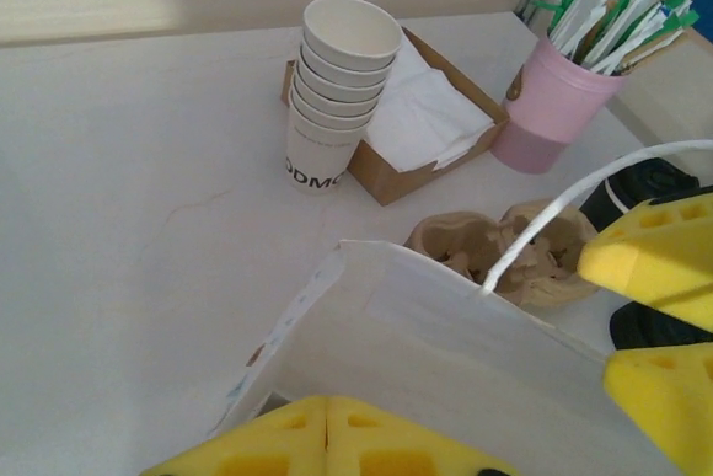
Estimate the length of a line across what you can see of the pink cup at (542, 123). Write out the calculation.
Real span ≈ 15.0 cm
Endpoints: (514, 168), (579, 66)
Apparent span = √((579 − 514)² + (168 − 66)²) = 121 px
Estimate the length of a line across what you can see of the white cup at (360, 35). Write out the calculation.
Real span ≈ 8.3 cm
Endpoints: (304, 19), (398, 47)
Apparent span = √((398 − 304)² + (47 − 19)²) = 98 px
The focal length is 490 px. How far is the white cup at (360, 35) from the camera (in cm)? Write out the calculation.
Distance from the camera = focal length × real span ÷ apparent span = 490 × 8.3 ÷ 98 = 41.5 cm
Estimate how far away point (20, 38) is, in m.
0.59
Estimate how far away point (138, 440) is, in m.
0.37
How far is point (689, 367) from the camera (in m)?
0.13
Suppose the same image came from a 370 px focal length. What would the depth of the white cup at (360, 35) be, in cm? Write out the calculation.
Distance from the camera = focal length × real span ÷ apparent span = 370 × 8.3 ÷ 98 = 31.3 cm
